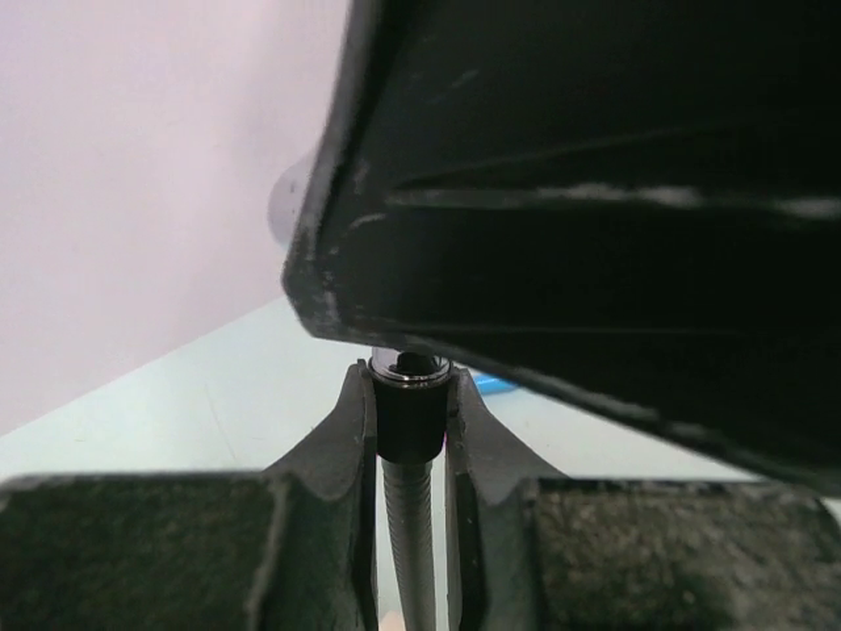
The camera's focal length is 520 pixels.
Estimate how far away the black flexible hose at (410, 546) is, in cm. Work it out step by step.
True size ≈ 1.3 cm
Endpoints: (391, 547), (432, 546)
Size in the image = sqrt((432 - 391)^2 + (547 - 546)^2) = 41 px
Depth = focal length * true size / size in the image = 520 * 1.3 / 41 = 16.5 cm
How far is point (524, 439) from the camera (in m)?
0.487
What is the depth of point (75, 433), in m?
0.593
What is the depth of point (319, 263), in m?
0.077
